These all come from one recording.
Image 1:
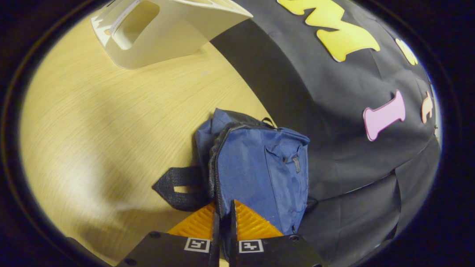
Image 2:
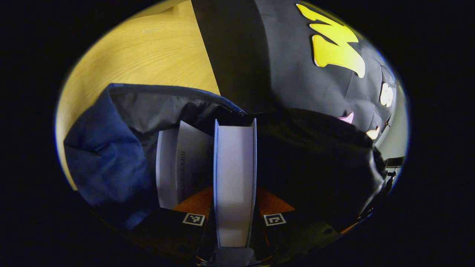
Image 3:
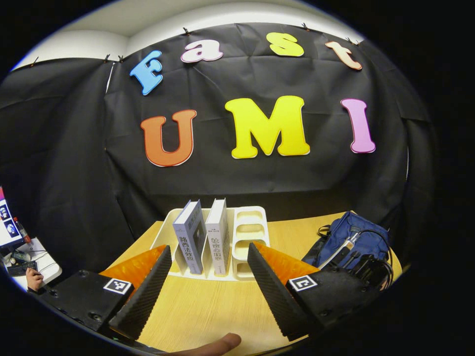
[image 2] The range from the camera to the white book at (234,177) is 9.7 cm.
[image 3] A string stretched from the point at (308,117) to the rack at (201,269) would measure 70.4 cm.
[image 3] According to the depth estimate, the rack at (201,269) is 37.9 cm from the camera.
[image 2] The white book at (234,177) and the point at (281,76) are 35.0 cm apart.
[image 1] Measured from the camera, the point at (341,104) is 43.9 cm away.
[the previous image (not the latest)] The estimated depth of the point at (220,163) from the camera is 10.1 cm.
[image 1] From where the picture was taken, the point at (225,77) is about 42.2 cm away.
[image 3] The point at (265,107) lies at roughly 54.1 cm from the camera.
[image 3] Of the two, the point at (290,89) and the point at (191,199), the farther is the point at (191,199).
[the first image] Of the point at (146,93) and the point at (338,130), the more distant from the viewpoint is the point at (338,130).
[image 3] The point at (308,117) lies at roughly 53.3 cm from the camera.
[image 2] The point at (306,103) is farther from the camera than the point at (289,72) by 8.3 cm.
